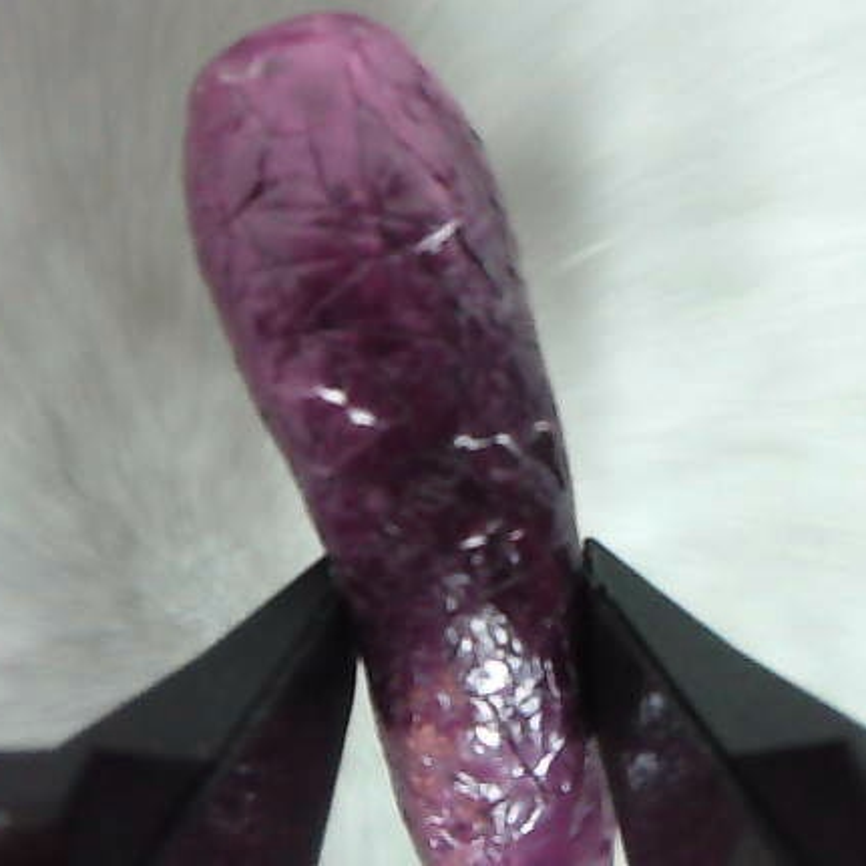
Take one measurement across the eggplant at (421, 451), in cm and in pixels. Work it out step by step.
True size ≈ 3.0 cm
Opposite edges: (304, 494), (554, 404)
Size in pixels = √((554 - 304)² + (494 - 404)²) = 266 px
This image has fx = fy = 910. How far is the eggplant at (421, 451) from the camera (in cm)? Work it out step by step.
Distance = focal length × true size / size in pixels = 910 × 3.0 / 266 = 10.3 cm
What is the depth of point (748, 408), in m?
0.21
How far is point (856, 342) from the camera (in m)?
0.22
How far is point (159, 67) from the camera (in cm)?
17.4
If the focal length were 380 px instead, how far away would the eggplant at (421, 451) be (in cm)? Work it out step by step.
Distance = focal length × true size / size in pixels = 380 × 3.0 / 266 = 4.3 cm
